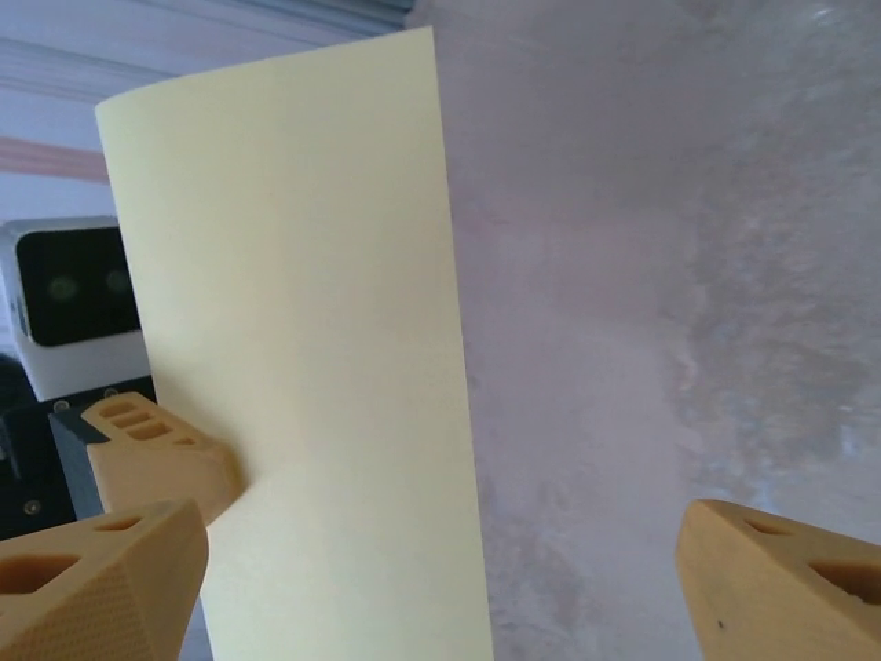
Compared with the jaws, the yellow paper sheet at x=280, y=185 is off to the left.
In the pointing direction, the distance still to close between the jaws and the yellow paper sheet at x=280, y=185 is 66 mm.
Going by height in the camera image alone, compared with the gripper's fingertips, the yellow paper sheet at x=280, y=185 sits higher.
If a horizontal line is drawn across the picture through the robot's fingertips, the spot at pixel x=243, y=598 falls below it.
